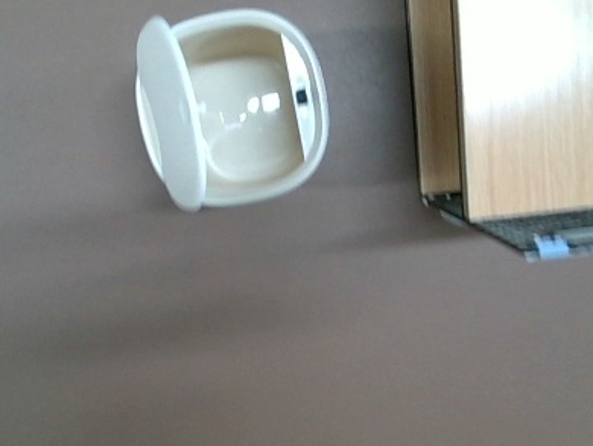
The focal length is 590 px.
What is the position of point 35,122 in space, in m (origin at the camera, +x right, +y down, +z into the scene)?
(-0.246, -0.094, 0.557)

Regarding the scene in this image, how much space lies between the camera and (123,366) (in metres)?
0.589

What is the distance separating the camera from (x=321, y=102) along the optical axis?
1.378 ft

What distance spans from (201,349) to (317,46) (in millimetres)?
315

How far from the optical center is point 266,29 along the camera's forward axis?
41.9 centimetres

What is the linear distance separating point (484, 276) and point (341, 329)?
15.2 centimetres

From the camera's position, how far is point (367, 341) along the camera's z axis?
1.930ft

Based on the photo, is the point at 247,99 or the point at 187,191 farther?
the point at 247,99

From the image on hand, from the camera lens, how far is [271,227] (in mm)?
572

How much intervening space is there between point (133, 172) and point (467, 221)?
12.58 inches

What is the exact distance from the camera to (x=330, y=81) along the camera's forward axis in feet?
1.817

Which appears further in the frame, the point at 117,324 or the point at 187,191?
the point at 117,324

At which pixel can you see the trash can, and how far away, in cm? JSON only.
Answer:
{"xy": [233, 111], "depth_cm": 54.2}

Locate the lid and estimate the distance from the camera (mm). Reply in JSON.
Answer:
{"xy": [166, 114], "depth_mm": 400}

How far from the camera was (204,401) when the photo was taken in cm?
59.5

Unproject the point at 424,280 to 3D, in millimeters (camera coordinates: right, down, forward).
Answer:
(128, 58, 581)

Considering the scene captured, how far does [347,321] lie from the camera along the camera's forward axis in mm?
585

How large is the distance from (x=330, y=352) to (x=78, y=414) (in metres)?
0.270

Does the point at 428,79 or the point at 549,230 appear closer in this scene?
the point at 549,230
